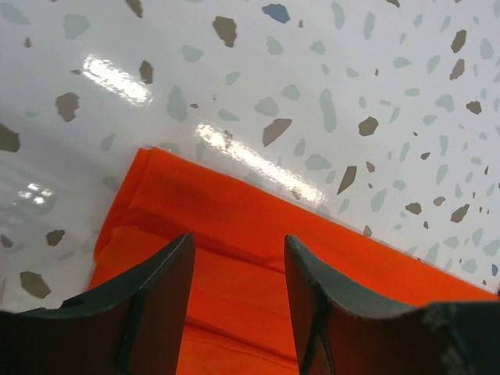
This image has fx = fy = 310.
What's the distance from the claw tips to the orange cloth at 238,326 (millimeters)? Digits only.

118

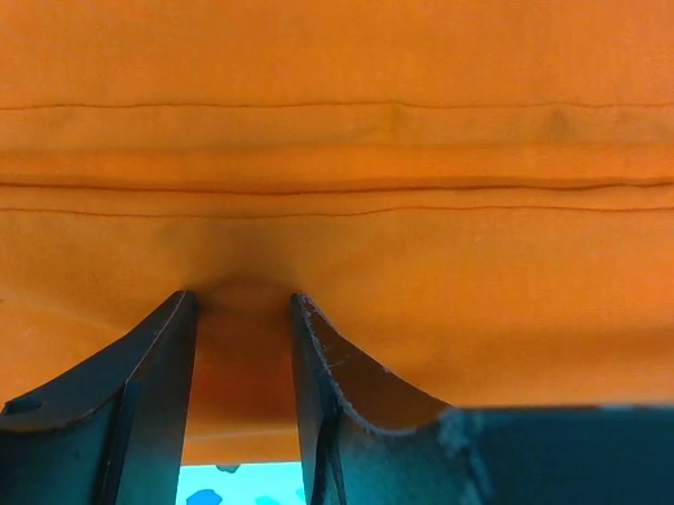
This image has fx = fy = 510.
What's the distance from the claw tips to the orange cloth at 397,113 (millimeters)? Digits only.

69

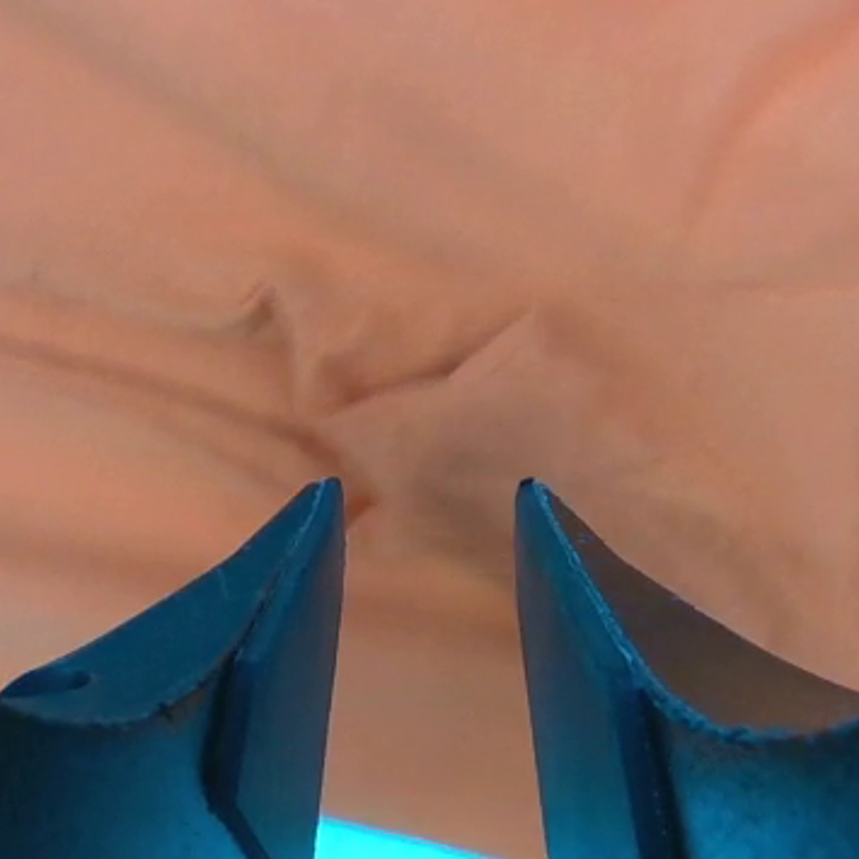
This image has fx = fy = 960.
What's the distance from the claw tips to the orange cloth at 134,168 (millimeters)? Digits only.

108

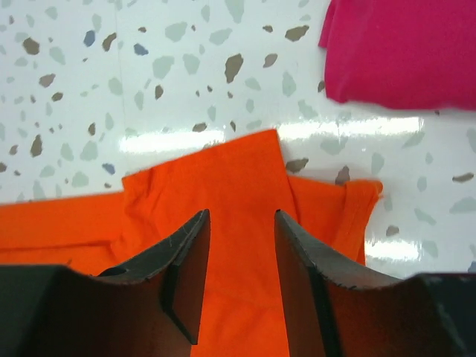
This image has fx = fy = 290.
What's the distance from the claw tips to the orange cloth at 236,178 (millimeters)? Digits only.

108

